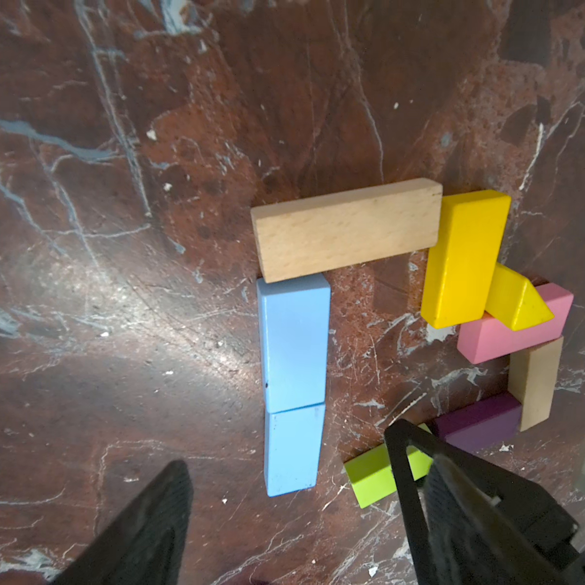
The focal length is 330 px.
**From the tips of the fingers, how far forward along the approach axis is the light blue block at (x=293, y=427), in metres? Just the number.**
0.057

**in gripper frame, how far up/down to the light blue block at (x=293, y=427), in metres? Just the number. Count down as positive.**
0.044

